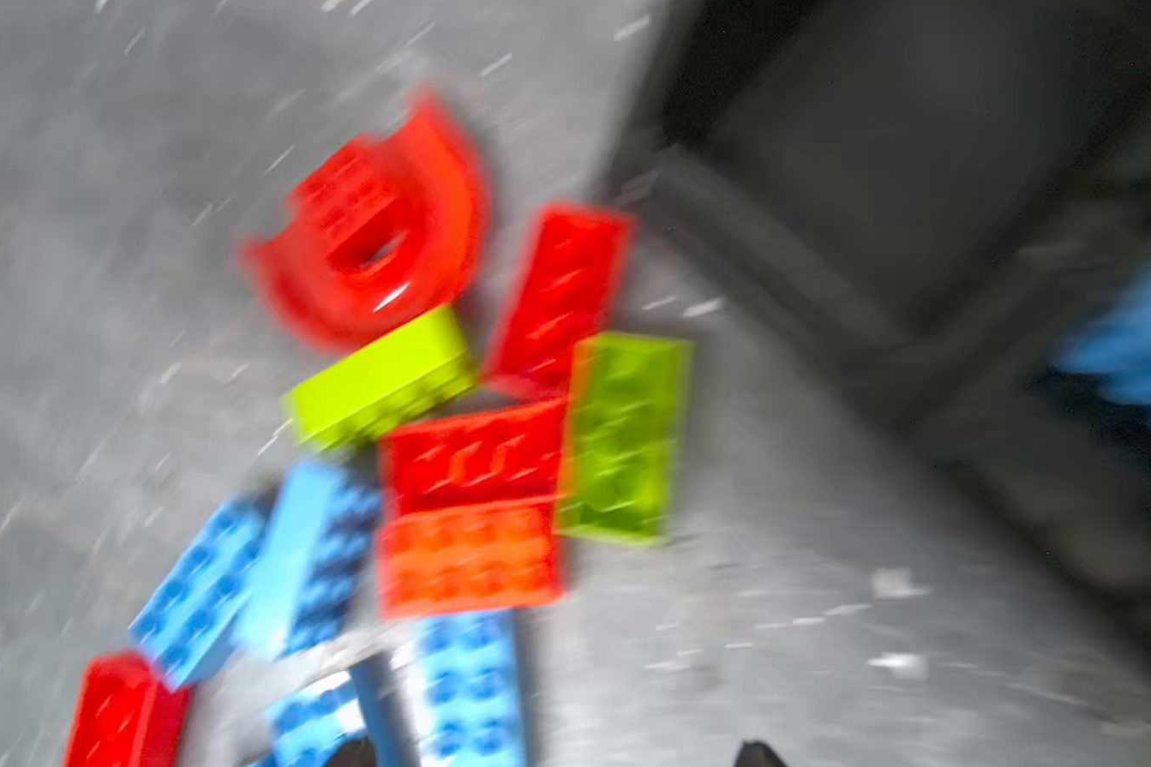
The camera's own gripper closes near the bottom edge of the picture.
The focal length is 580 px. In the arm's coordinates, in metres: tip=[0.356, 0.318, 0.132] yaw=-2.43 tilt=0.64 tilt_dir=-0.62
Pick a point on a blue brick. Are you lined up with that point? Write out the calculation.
Blue brick: at (185, 621)
Where the gripper would land if lowered vertically: (611, 636)
Offset right in the image ≈ -0.158 m
Offset up in the image ≈ 0.005 m
Image right, in the arm's axes = (cos(yaw), sin(yaw)) = (cos(-2.43), sin(-2.43)) = (-0.757, -0.653)
Image up, in the arm's axes = (-sin(yaw), cos(yaw)) = (0.653, -0.757)
Move = offset right * image right + offset up * image up = -0.158 * (-0.757, -0.653) + 0.005 * (0.653, -0.757) = (0.123, 0.099) m
New position = tip + move = (0.356, 0.318) + (0.123, 0.099) = (0.479, 0.417) m
Distance to move = sqrt(0.123^2 + 0.099^2) = 0.158 m
Lined up (within 0.02 m)? 0.158 >= 0.02, so no
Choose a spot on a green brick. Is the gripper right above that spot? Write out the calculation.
Green brick: at (631, 371)
Where the gripper would land if lowered vertically: (611, 636)
Offset right in the image ≈ 0.011 m
Offset up in the image ≈ 0.086 m
Image right, in the arm's axes = (cos(yaw), sin(yaw)) = (cos(-2.43), sin(-2.43)) = (-0.757, -0.653)
Image up, in the arm's axes = (-sin(yaw), cos(yaw)) = (0.653, -0.757)
Move = offset right * image right + offset up * image up = 0.011 * (-0.757, -0.653) + 0.086 * (0.653, -0.757) = (0.048, -0.072) m
New position = tip + move = (0.356, 0.318) + (0.048, -0.072) = (0.404, 0.246) m
Distance to move = sqrt(0.048^2 + (-0.072)^2) = 0.087 m
Lined up (within 0.02 m)? 0.087 >= 0.02, so no
